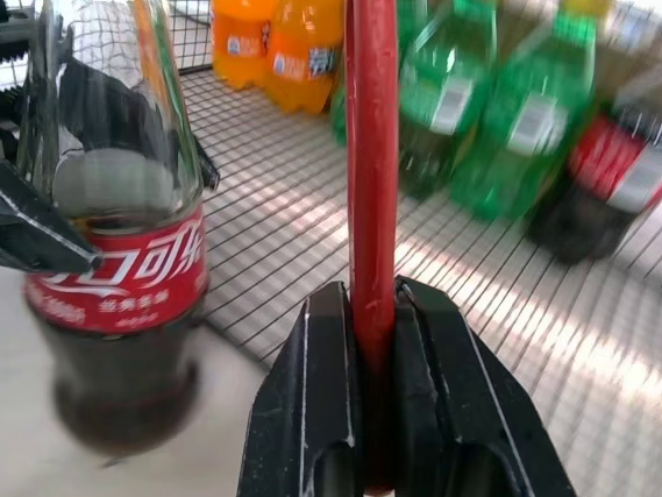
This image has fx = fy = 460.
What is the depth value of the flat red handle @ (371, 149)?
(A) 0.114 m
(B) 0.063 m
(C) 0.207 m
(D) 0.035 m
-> B
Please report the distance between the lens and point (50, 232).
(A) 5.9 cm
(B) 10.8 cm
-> B
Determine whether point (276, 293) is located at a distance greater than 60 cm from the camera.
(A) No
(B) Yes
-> A
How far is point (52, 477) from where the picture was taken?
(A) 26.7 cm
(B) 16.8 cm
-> B
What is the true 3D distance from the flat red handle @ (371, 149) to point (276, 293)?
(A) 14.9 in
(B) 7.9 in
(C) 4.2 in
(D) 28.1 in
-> B
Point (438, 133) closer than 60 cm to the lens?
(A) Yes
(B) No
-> A
